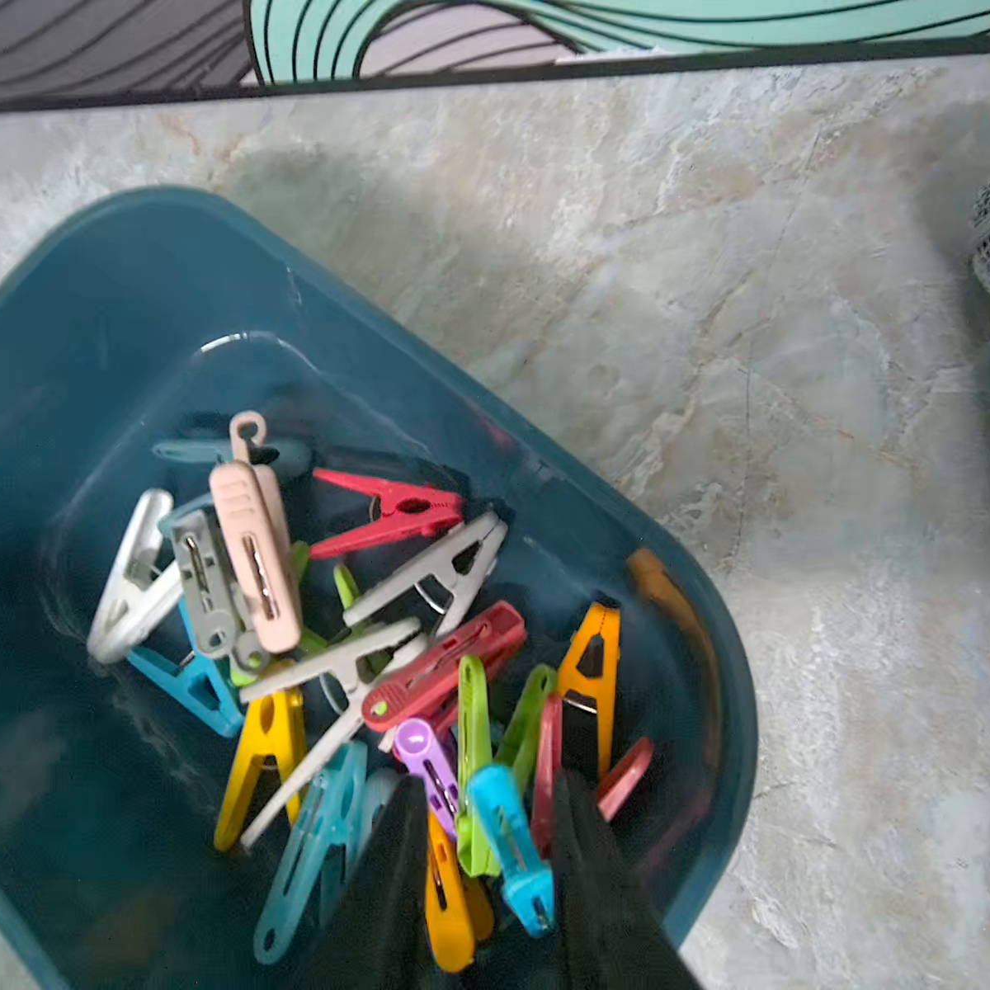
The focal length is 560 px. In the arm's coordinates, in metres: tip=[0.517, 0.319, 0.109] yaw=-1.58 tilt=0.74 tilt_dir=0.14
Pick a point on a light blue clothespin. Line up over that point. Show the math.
Light blue clothespin: at (509, 836)
Spot straight below the gripper: (509, 741)
Offset right in the image ≈ 0.001 m
Offset up in the image ≈ -0.018 m
Image right, in the arm's axes = (cos(yaw), sin(yaw)) = (cos(-1.58), sin(-1.58)) = (-0.009, -1.000)
Image up, in the arm's axes = (-sin(yaw), cos(yaw)) = (1.000, -0.009)
Move = offset right × image right + offset up × image up = 0.001 × (-0.009, -1.000) + (-0.018) × (1.000, -0.009) = (-0.018, -0.001) m
Target = tip + move = (0.517, 0.319) + (-0.018, -0.001) = (0.499, 0.318) m
Length of the move = √((-0.018)² + (-0.001)²) = 0.018 m
Lined up before the move (within 0.02 m)? 0.018 < 0.02, so yes
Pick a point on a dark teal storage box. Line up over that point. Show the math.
Dark teal storage box: at (14, 515)
Spot straight below the gripper: (509, 741)
Offset right in the image ≈ -0.186 m
Offset up in the image ≈ 0.068 m
Image right, in the arm's axes = (cos(yaw), sin(yaw)) = (cos(-1.58), sin(-1.58)) = (-0.009, -1.000)
Image up, in the arm's axes = (-sin(yaw), cos(yaw)) = (1.000, -0.009)
Move = offset right × image right + offset up × image up = -0.186 × (-0.009, -1.000) + 0.068 × (1.000, -0.009) = (0.070, 0.185) m
Target = tip + move = (0.517, 0.319) + (0.070, 0.185) = (0.587, 0.504) m
Length of the move = √(0.070² + 0.185²) = 0.198 m
Lined up before the move (within 0.02 m)? 0.198 ≥ 0.02, so no
